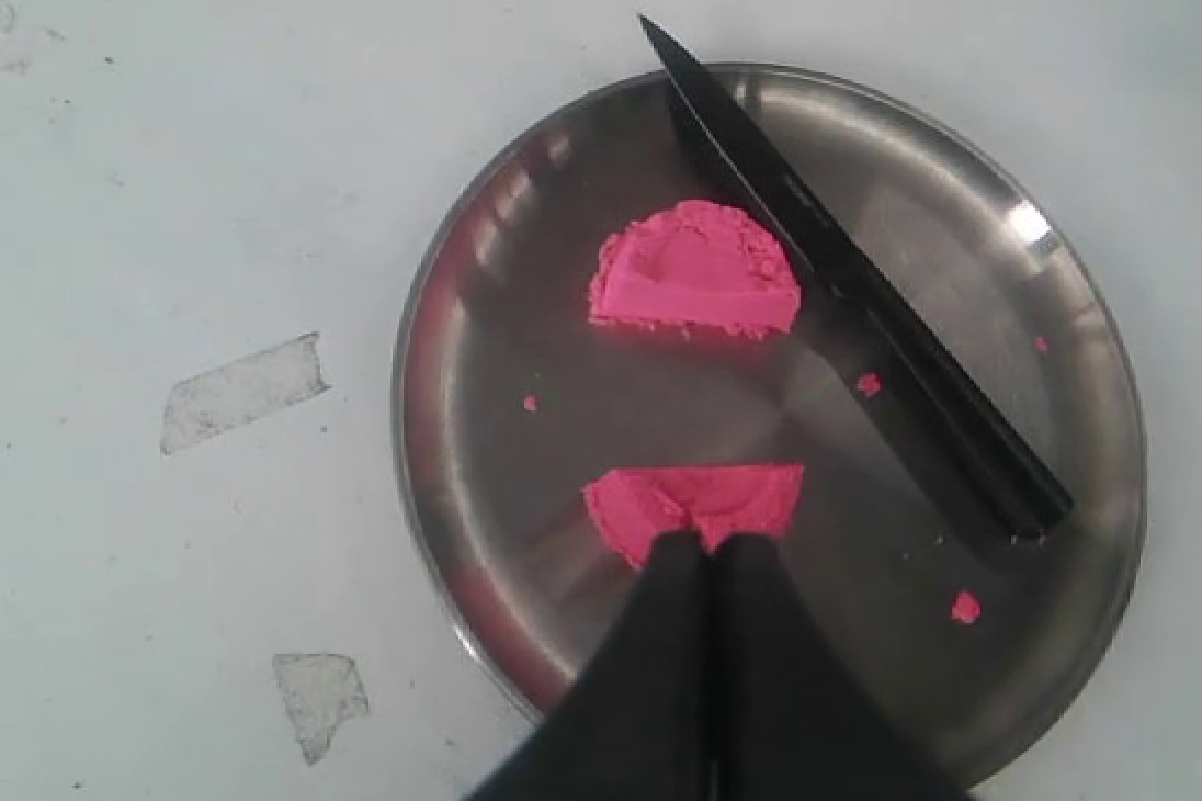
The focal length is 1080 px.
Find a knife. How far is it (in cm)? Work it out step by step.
Location: (856, 297)
Edge pixels: (677, 39), (1049, 528)
Apparent span = sqrt((1049 - 677)^2 + (528 - 39)^2) = 614 px
Physical span ≈ 22.2 cm
Distance = focal length * physical span / apparent span = 1080 * 22.2 / 614 = 39.0 cm
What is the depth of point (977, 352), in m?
0.401
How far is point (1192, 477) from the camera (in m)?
0.405
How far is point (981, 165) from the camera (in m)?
0.414
